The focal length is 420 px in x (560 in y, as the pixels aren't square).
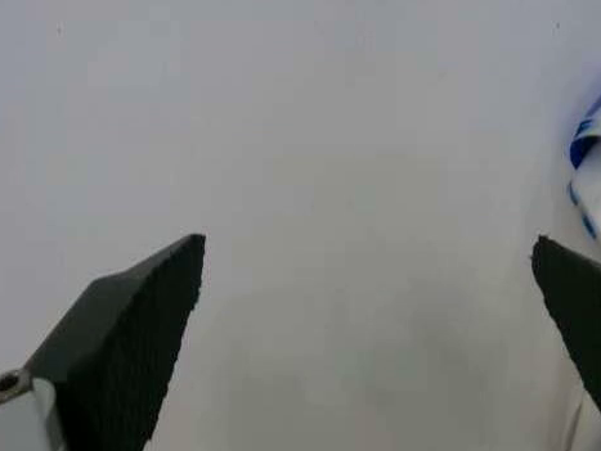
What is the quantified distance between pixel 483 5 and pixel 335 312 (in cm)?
20.5

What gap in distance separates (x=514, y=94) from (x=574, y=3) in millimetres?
69

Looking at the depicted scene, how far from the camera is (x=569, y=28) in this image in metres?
0.311

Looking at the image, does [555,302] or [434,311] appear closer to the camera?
[555,302]

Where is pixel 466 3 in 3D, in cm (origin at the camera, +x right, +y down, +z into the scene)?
(12.2, -12.2, 30.0)

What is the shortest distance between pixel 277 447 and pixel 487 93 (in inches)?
10.60

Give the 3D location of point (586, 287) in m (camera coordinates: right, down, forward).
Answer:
(0.070, 0.011, 0.096)

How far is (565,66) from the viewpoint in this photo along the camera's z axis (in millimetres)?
315

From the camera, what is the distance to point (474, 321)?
1.118 feet

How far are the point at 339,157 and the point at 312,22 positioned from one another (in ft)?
0.237

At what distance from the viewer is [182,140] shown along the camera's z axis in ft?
0.969

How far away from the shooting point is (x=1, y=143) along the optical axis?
0.932ft

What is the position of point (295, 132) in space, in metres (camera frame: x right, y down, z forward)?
(-0.002, -0.049, 0.302)

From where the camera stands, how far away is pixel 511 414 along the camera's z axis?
35.9 centimetres

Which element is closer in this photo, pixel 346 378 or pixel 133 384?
pixel 133 384

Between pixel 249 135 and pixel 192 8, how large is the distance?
7.1 centimetres

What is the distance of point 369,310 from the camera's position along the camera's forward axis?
0.329 m

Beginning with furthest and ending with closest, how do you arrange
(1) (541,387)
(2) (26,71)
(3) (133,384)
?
1. (1) (541,387)
2. (2) (26,71)
3. (3) (133,384)

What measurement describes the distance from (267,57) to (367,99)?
7.4 cm

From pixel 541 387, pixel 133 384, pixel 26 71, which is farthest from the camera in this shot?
pixel 541 387

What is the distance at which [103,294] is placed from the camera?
92 mm

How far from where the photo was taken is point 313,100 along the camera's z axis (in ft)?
0.984
